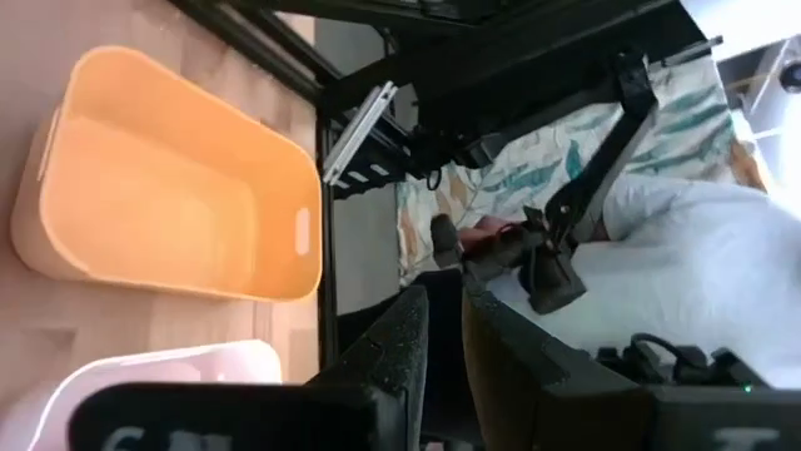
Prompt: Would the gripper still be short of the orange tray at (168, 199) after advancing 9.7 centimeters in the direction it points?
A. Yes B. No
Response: A

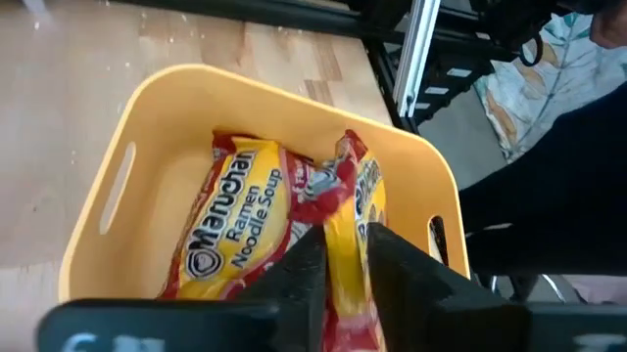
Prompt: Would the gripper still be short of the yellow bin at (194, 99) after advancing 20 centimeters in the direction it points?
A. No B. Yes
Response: A

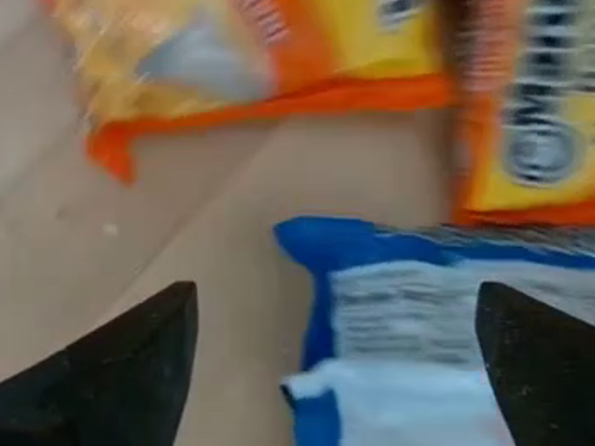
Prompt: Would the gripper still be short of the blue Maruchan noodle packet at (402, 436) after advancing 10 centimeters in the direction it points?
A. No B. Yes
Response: A

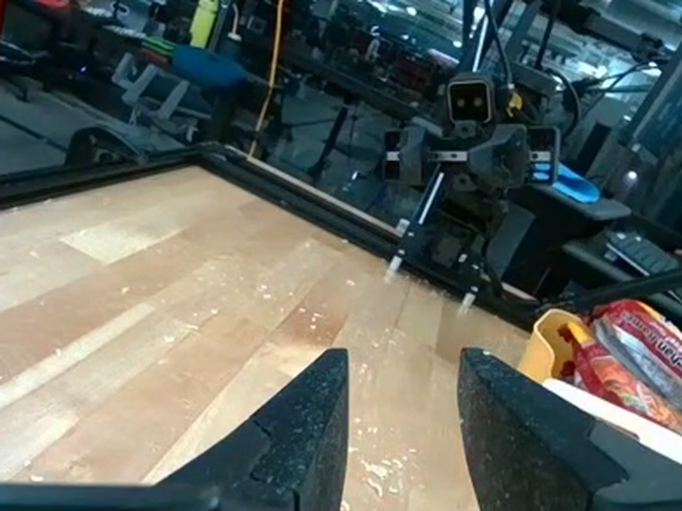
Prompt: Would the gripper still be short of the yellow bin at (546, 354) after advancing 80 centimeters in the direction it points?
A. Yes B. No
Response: B

